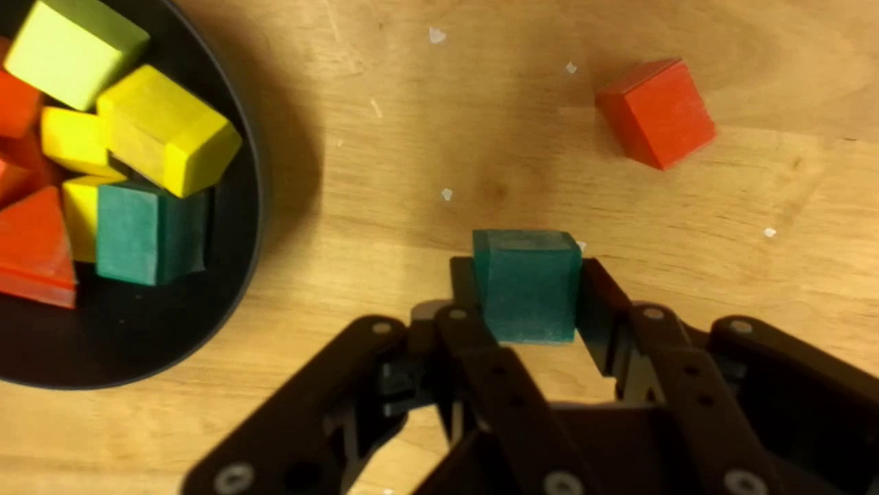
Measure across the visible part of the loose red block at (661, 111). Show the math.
Real size: about 4.3 cm
Endpoints: (616, 139), (697, 90)
Size in the image = sqrt((697 - 616)^2 + (139 - 90)^2) = 95 px
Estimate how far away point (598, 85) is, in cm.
23.3
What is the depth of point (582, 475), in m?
0.069
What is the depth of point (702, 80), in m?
0.232
